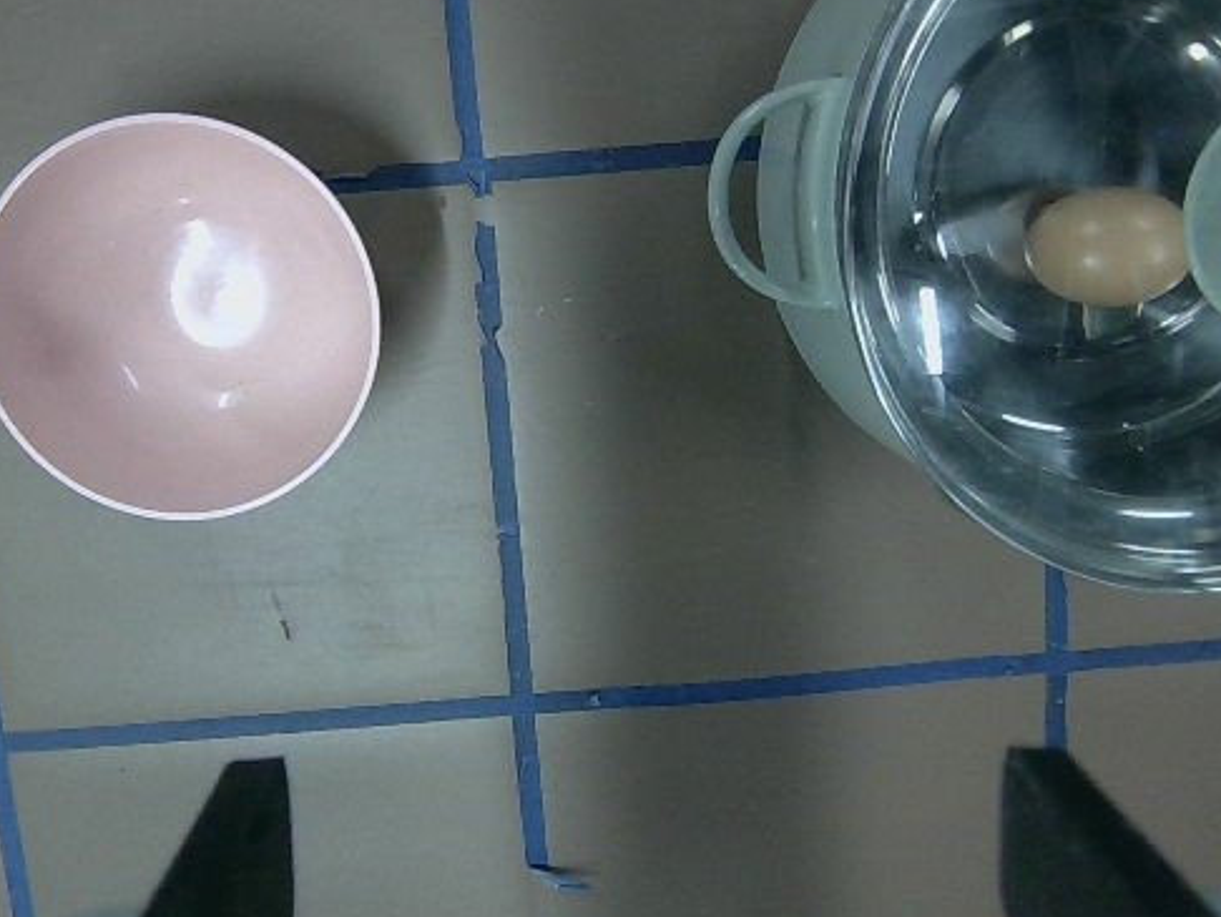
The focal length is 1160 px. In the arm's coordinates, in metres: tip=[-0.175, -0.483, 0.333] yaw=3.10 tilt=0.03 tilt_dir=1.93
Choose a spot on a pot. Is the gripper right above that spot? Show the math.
Pot: pixel (1038, 99)
Where the gripper would land: (573, 392)
Offset right in the picture ≈ 0.173 m
Offset up in the picture ≈ 0.113 m
Picture right, in the arm's axes = (cos(yaw), sin(yaw)) = (cos(3.10), sin(3.10)) = (-0.999, 0.042)
Picture up, in the arm's axes = (-sin(yaw), cos(yaw)) = (-0.042, -0.999)
Move = offset right × picture right + offset up × picture up = 0.173 × (-0.999, 0.042) + 0.113 × (-0.042, -0.999) = (-0.178, -0.106) m
Target = tip + move = (-0.175, -0.483) + (-0.178, -0.106) = (-0.353, -0.589) m
Length of the move = √((-0.178)² + (-0.106)²) = 0.207 m
Lined up (within 0.02 m)? 0.207 ≥ 0.02, so no
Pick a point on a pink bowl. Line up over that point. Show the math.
Pink bowl: pixel (174, 305)
Where the gripper would land: (573, 392)
Offset right in the picture ≈ -0.165 m
Offset up in the picture ≈ 0.042 m
Picture right, in the arm's axes = (cos(yaw), sin(yaw)) = (cos(3.10), sin(3.10)) = (-0.999, 0.042)
Picture up, in the arm's axes = (-sin(yaw), cos(yaw)) = (-0.042, -0.999)
Move = offset right × picture right + offset up × picture up = -0.165 × (-0.999, 0.042) + 0.042 × (-0.042, -0.999) = (0.163, -0.049) m
Target = tip + move = (-0.175, -0.483) + (0.163, -0.049) = (-0.012, -0.532) m
Length of the move = √(0.163² + (-0.049)²) = 0.170 m
Lined up to begin with (within 0.02 m)? 0.170 ≥ 0.02, so no
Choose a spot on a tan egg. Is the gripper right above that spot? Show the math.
Tan egg: pixel (1106, 247)
Where the gripper would land: (573, 392)
Offset right in the picture ≈ 0.180 m
Offset up in the picture ≈ 0.060 m
Picture right, in the arm's axes = (cos(yaw), sin(yaw)) = (cos(3.10), sin(3.10)) = (-0.999, 0.042)
Picture up, in the arm's axes = (-sin(yaw), cos(yaw)) = (-0.042, -0.999)
Move = offset right × picture right + offset up × picture up = 0.180 × (-0.999, 0.042) + 0.060 × (-0.042, -0.999) = (-0.182, -0.052) m
Target = tip + move = (-0.175, -0.483) + (-0.182, -0.052) = (-0.357, -0.535) m
Length of the move = √((-0.182)² + (-0.052)²) = 0.189 m
Lined up (within 0.02 m)? 0.189 ≥ 0.02, so no
